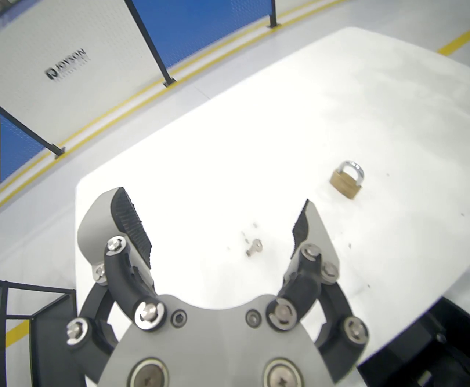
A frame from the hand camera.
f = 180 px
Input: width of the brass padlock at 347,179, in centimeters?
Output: I'd say 4.2 cm.
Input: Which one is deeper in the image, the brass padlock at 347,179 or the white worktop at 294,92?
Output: the white worktop
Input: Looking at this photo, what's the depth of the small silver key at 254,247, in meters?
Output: It's roughly 0.272 m from the lens.
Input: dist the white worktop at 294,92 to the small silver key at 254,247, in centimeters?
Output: Around 38.7 cm.
